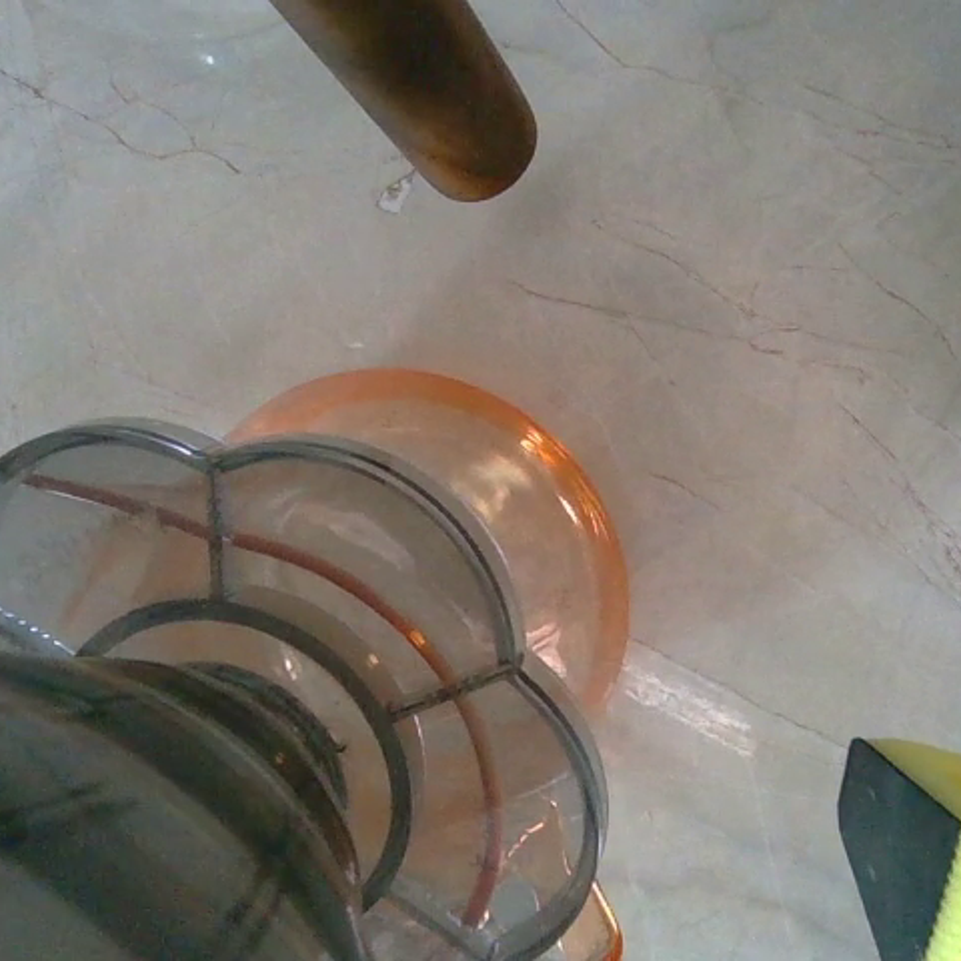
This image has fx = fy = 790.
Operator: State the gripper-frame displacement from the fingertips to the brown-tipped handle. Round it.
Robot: left by 2 centimetres; up by 8 centimetres; forward by 5 centimetres
